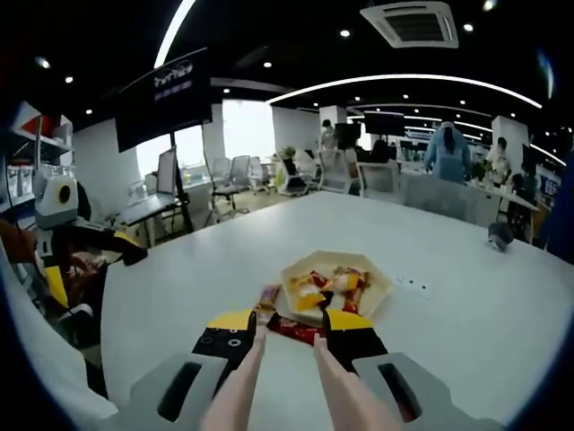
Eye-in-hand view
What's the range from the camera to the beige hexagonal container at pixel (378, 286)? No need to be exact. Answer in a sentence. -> In camera coordinates, the beige hexagonal container at pixel (378, 286) has a depth of 33 cm.
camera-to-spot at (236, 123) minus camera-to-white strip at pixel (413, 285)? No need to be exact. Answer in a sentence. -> Subtracting the depth of the white strip at pixel (413, 285) from that of the spot at (236, 123) gives 430 cm.
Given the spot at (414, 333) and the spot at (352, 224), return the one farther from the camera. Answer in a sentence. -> Of the spot at (414, 333) and the spot at (352, 224), the one with the larger depth is the spot at (352, 224).
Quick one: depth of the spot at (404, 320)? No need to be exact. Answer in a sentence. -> The image puts the spot at (404, 320) at a depth of 26 cm.
